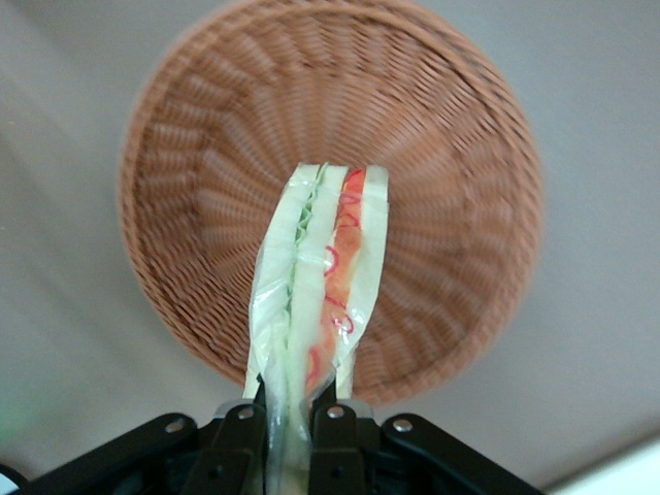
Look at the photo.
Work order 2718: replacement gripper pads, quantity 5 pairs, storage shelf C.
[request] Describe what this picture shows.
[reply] A black gripper holds what looks like a sandwich in clear plastic wrap above a round, brown woven basket on a pale surface.
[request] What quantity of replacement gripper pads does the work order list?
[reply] The work order lists 5 pairs.
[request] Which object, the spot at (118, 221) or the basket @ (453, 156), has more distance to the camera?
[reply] The spot at (118, 221)
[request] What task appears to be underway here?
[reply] The gripper seems to be putting a wrapped sandwich into a basket or taking it out.
